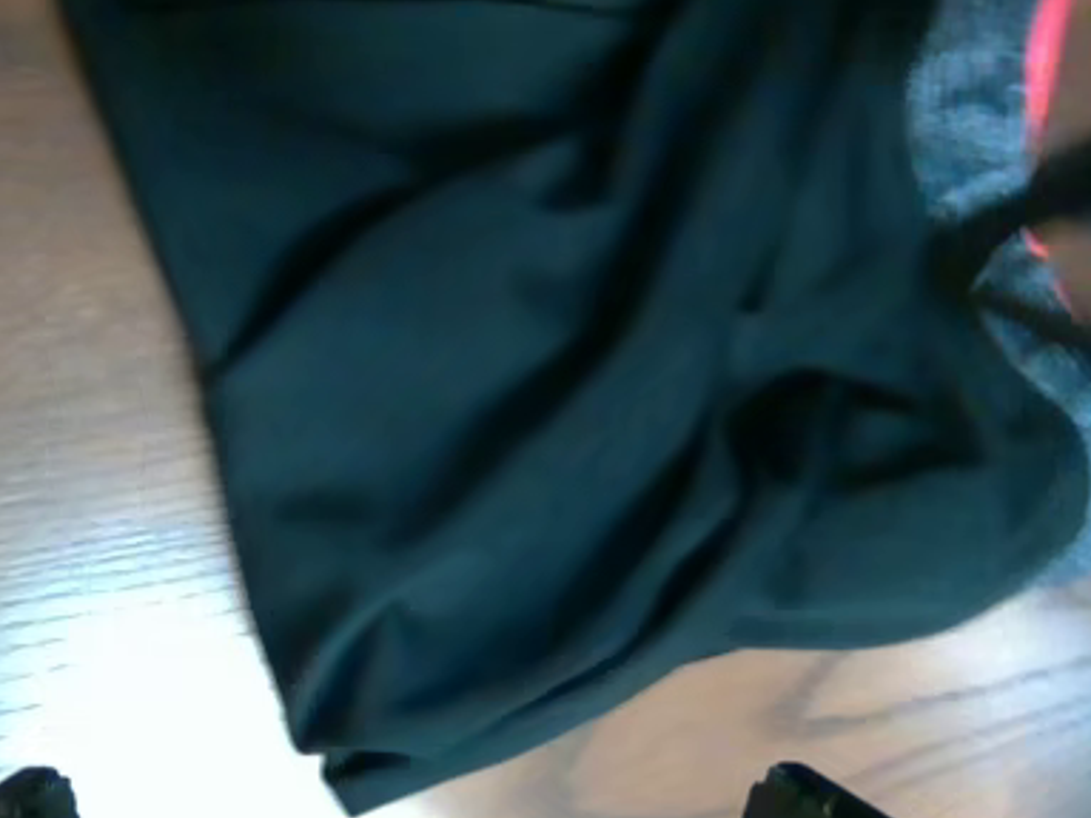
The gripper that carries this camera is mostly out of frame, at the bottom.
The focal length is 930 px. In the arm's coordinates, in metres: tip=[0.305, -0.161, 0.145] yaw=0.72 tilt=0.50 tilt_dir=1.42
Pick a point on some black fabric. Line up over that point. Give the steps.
Black fabric: at (628, 437)
Where the gripper would land: (180, 534)
Offset right in the picture ≈ 0.127 m
Offset up in the picture ≈ 0.023 m
Picture right, in the arm's axes = (cos(yaw), sin(yaw)) = (cos(0.72), sin(0.72)) = (0.752, 0.659)
Picture up, in the arm's axes = (-sin(yaw), cos(yaw)) = (-0.659, 0.752)
Move = offset right · picture right + offset up · picture up = 0.127 · (0.752, 0.659) + 0.023 · (-0.659, 0.752) = (0.080, 0.101) m
Goal = tip + move = (0.305, -0.161) + (0.080, 0.101) = (0.385, -0.060) m
Length of the move = √(0.080² + 0.101²) = 0.129 m
Lined up already (within 0.02 m)? 0.129 ≥ 0.02, so no
